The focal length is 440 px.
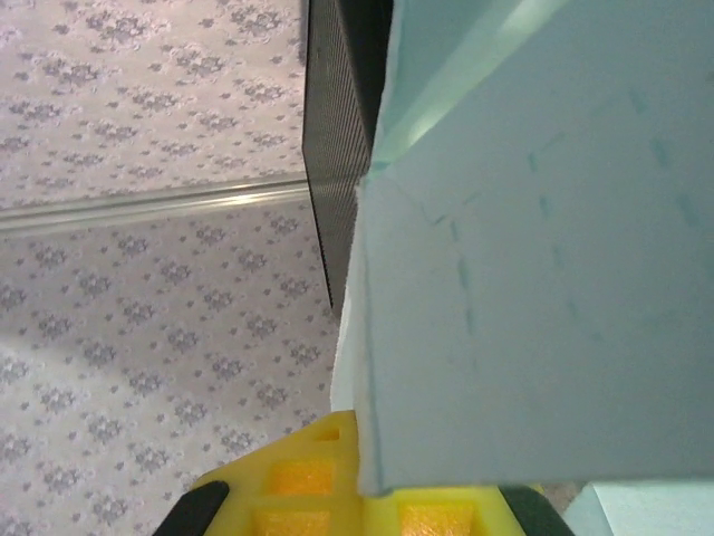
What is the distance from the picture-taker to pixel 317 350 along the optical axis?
0.744 meters

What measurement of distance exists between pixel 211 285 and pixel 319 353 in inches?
8.61

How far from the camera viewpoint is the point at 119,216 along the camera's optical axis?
0.740 m

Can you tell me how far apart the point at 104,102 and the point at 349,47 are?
43.3 centimetres

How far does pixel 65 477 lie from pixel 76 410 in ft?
0.315

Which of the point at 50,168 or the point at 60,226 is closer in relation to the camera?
the point at 50,168

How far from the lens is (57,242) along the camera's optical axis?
727 millimetres

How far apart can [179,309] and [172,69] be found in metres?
0.396

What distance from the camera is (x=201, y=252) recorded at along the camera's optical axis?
29.78 inches

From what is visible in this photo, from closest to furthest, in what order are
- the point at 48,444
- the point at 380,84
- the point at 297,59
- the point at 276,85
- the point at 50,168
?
1. the point at 380,84
2. the point at 297,59
3. the point at 276,85
4. the point at 50,168
5. the point at 48,444

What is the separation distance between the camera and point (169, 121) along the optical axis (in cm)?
56.1

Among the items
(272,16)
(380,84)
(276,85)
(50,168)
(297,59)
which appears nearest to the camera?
(380,84)

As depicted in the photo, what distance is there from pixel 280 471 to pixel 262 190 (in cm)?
74.5

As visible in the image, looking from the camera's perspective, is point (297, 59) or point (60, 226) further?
point (60, 226)

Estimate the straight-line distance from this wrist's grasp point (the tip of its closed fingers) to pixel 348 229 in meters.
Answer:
0.190

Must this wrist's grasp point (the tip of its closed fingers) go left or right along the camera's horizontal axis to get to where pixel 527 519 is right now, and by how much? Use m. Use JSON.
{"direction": "right", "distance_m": 0.020}

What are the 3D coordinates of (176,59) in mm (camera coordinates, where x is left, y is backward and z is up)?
(194, -461, 223)

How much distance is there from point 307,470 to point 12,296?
836mm

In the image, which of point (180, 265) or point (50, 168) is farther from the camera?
point (180, 265)

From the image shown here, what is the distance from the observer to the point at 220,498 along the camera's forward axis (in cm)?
5.9

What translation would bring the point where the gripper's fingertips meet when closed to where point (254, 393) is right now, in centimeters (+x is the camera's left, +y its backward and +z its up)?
(17.1, -62.1, -17.0)

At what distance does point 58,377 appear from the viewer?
68.0 centimetres

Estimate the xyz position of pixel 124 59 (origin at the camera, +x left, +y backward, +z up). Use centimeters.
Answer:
(24.2, -44.6, 21.6)

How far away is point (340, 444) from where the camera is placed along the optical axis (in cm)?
7.5

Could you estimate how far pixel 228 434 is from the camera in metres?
0.694

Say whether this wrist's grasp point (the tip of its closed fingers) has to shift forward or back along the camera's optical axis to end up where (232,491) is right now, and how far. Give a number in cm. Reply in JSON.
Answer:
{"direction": "back", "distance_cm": 3.2}

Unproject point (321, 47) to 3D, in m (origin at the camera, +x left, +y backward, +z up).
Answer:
(0.022, -0.264, 0.135)
